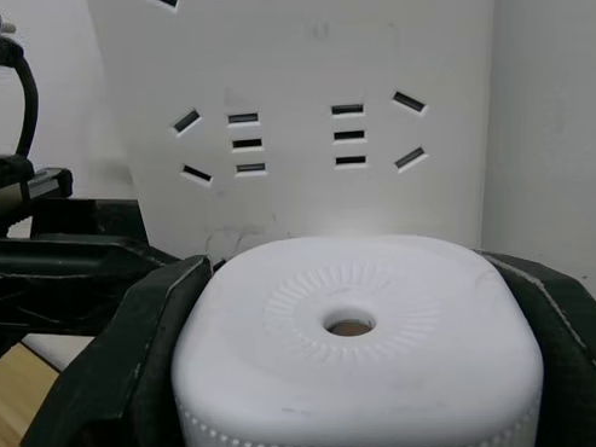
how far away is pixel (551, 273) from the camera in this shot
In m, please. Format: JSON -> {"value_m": 0.078}
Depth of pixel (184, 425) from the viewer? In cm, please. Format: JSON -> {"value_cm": 6.6}
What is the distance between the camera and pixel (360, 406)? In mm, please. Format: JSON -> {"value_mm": 61}
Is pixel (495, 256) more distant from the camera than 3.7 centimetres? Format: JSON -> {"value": true}
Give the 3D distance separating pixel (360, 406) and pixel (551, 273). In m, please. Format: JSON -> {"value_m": 0.041}
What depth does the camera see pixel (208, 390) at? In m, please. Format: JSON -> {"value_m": 0.063}
